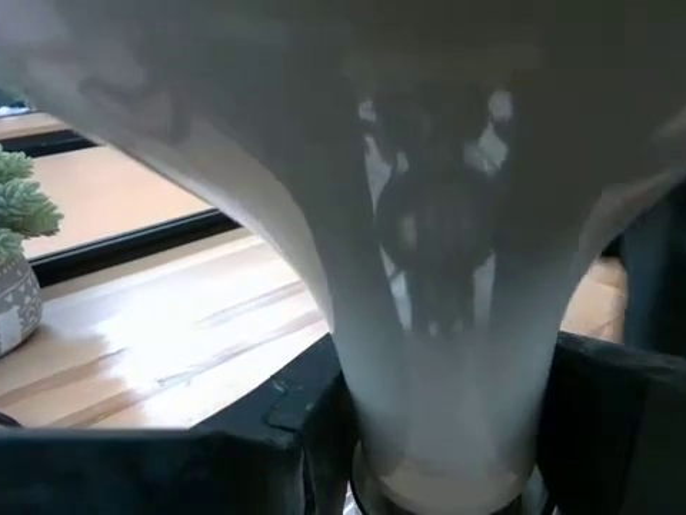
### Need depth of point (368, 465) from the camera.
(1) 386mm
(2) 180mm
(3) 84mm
(3) 84mm

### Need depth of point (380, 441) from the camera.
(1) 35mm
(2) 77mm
(2) 77mm

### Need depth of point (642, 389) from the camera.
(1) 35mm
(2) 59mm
(2) 59mm

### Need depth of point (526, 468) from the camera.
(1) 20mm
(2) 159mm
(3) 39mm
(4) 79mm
(4) 79mm

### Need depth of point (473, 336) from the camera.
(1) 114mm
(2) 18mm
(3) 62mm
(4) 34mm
(3) 62mm

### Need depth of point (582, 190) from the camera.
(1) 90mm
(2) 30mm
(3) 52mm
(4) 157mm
(3) 52mm

